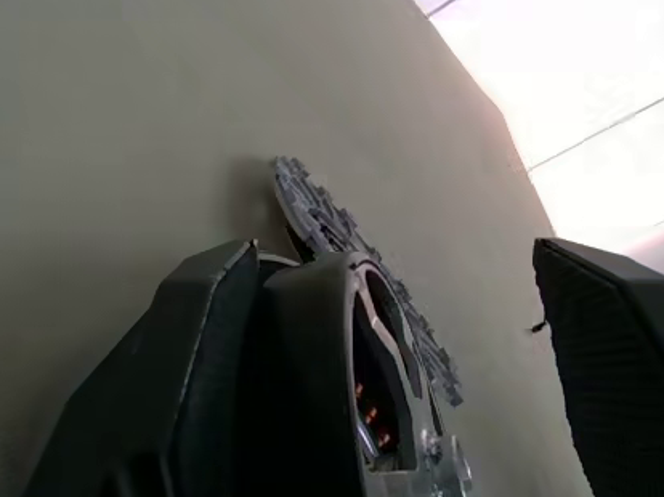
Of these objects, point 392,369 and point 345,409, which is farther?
point 392,369

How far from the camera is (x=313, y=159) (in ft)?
0.797

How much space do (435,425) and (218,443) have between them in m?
0.094

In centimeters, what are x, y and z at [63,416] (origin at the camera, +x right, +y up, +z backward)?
(-2.7, -1.7, -6.6)

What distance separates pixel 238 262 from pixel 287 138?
14.1 cm

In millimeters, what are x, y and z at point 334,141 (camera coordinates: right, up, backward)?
(1, 46, -274)

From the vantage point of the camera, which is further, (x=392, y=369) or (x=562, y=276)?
(x=392, y=369)

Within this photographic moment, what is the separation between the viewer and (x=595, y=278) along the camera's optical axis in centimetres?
8.3

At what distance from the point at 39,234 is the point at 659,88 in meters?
1.017

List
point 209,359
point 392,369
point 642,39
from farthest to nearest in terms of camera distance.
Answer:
1. point 642,39
2. point 392,369
3. point 209,359

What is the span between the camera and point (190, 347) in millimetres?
72

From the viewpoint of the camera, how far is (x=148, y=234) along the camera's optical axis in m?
0.137

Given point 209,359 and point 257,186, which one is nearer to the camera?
point 209,359

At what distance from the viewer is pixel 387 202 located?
0.301m

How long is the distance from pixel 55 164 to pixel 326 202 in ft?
0.367

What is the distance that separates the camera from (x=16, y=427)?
91mm

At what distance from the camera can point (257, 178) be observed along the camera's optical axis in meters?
0.197

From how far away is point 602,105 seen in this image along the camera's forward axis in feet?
3.157

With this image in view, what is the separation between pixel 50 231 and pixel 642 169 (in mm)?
1033

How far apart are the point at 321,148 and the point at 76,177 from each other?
0.142m

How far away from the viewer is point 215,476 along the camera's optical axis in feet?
0.251

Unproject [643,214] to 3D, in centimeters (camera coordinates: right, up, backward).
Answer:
(50.3, 5.6, -102.7)

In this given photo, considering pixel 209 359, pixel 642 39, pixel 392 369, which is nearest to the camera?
pixel 209 359
